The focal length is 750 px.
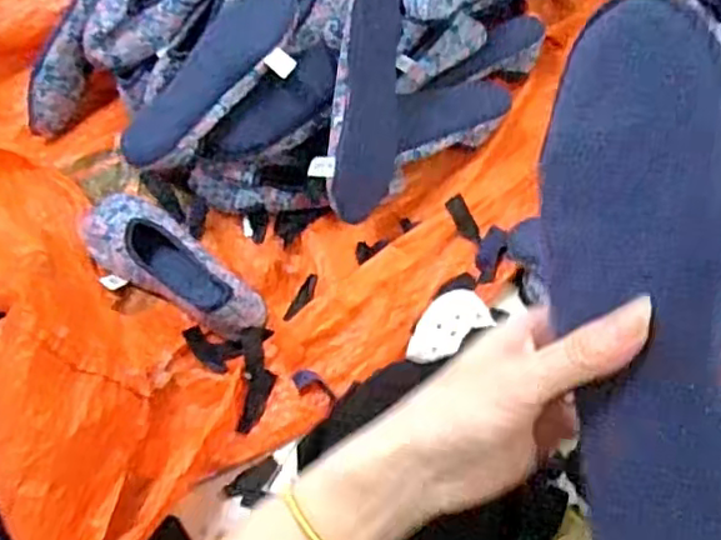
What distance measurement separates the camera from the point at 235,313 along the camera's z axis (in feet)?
2.836

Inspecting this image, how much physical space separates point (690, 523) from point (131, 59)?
0.872 m

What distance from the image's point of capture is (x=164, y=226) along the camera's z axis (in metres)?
0.900

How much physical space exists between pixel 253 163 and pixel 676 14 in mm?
693

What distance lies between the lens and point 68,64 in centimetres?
102.5

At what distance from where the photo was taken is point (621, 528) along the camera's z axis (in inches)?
11.63

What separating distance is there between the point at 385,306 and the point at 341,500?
1.893 feet

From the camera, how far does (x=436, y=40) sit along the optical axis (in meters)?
0.968

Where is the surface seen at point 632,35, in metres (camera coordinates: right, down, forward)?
(0.106, -0.091, 0.285)

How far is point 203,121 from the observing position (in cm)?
88.1

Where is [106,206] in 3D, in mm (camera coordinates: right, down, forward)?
(-297, -74, 927)

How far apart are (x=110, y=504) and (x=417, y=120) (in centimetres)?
57.8

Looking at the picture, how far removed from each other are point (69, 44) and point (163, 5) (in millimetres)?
147

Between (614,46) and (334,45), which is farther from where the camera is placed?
(334,45)

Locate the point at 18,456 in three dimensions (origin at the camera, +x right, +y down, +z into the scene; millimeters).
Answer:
(-310, 172, 715)

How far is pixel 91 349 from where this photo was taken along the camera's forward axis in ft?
2.643

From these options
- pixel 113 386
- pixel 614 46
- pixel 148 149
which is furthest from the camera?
pixel 148 149

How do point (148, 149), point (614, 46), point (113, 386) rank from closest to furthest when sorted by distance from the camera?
point (614, 46) → point (113, 386) → point (148, 149)

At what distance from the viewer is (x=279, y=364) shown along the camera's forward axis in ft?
2.889

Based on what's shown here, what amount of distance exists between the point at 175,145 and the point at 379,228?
263 millimetres

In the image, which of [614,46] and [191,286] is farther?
[191,286]

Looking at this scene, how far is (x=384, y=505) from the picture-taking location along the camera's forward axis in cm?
31.6
